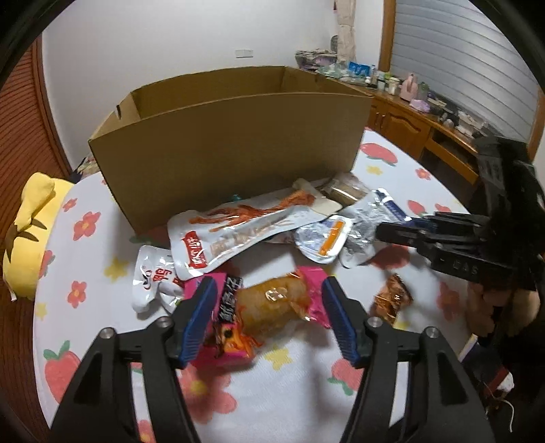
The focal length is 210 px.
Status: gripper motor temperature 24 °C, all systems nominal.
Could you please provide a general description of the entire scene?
An open cardboard box stands on a table whose white covering is decorated with strawberries and flowers, and several wrapped snack packages lie in front of it. Black gripper fingers reach in from the bottom edge, while a hand holds another black device at the right. A wooden cabinet and a window blind are visible in the background.
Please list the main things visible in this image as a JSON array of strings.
["open cardboard box", "wrapped snack packages", "table with a patterned white covering", "black gripper fingers", "second black device held by a hand", "yellow plush-like object", "wooden cabinet", "window blind"]
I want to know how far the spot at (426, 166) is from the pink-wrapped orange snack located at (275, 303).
Approximately 150.9 centimetres
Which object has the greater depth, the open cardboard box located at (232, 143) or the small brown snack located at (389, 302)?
The open cardboard box
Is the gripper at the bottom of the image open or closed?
It is open.
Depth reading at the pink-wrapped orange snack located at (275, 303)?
Approximately 13.1 centimetres
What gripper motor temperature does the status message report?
The reported gripper motor temperature is 24 °C.
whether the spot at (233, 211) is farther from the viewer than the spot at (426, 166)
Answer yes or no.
No
